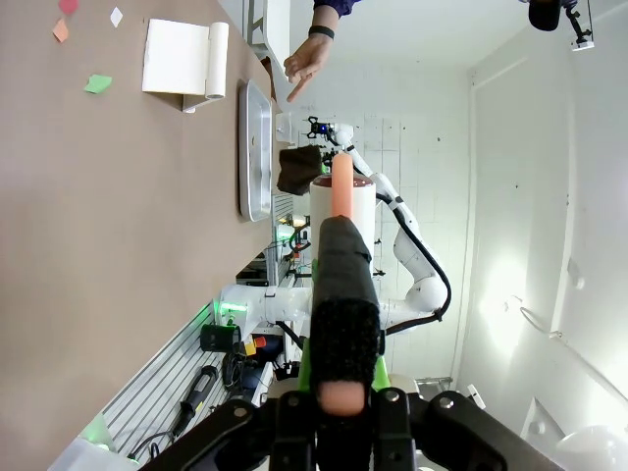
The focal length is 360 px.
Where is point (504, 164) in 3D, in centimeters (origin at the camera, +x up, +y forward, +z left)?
(75.7, 313.3, -188.7)

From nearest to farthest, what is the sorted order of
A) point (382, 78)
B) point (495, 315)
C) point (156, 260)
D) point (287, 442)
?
point (287, 442), point (156, 260), point (495, 315), point (382, 78)

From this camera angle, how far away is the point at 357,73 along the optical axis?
4.148 metres

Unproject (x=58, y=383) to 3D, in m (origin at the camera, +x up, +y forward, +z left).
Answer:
(-0.122, 0.233, 0.220)

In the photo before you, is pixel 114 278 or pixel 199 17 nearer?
pixel 114 278

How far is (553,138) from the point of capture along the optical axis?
220.0cm

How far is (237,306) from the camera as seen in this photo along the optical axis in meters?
1.080

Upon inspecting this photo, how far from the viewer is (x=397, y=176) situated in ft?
14.120

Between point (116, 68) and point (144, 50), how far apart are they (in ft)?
0.233

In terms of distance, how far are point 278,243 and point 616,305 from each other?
218.5 centimetres

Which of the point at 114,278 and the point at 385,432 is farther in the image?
the point at 114,278

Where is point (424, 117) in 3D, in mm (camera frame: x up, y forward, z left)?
(1538, 4119, -1370)

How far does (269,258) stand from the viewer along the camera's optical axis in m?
2.308

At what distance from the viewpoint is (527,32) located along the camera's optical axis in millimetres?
2320

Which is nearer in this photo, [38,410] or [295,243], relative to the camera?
[38,410]

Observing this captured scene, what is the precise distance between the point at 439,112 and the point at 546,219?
2.226 m

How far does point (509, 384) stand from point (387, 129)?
10.549ft

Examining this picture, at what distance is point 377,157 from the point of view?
4.315 metres

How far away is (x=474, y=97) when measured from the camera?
3.806 m

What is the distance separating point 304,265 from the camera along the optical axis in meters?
3.021

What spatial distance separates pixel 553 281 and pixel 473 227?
1.914 meters

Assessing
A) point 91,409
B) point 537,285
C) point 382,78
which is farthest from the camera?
point 382,78

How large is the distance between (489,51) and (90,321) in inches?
159.86
